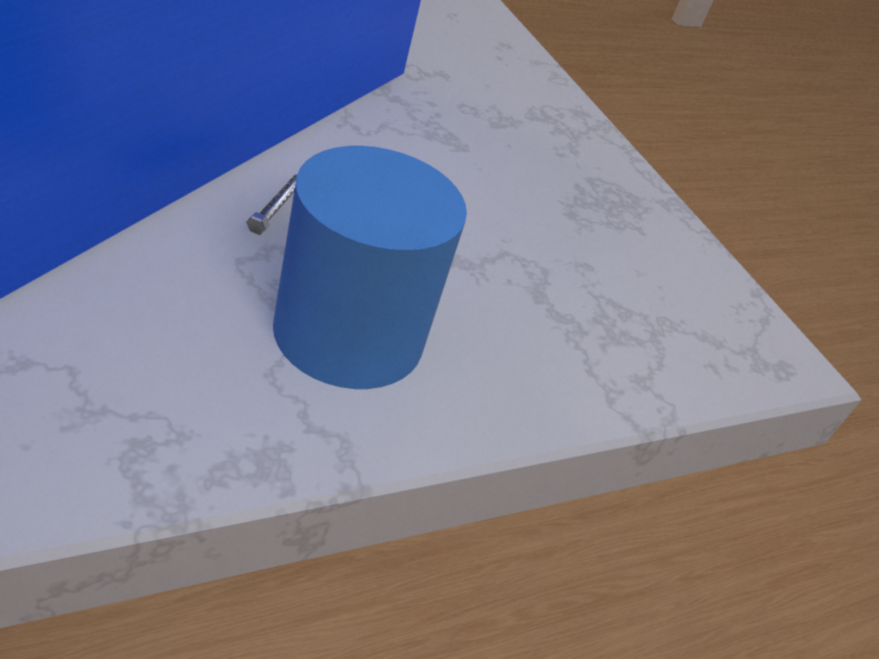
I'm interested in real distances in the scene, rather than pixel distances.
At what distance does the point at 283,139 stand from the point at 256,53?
1.84 inches

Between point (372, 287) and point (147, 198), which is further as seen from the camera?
point (147, 198)

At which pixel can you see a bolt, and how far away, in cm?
(272, 207), 29.3 cm

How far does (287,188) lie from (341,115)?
0.07 metres

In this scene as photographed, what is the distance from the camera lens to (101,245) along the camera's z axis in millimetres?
267

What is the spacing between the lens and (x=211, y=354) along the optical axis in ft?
0.81

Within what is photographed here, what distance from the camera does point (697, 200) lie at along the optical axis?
1.73 meters

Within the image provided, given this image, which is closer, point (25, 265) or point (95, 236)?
point (25, 265)

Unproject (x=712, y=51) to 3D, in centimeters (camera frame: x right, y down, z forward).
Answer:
(72.0, -73.2, 233.5)

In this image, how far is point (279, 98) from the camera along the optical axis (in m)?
0.31

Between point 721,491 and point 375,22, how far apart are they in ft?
3.23

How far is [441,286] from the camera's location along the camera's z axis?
0.789 ft

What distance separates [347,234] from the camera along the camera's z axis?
216 mm

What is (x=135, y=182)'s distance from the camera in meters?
0.26

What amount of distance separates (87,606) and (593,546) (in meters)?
0.91

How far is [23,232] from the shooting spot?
234 millimetres

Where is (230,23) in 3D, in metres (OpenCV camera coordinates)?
(-0.062, -0.091, 0.265)

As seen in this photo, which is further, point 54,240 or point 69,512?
point 54,240
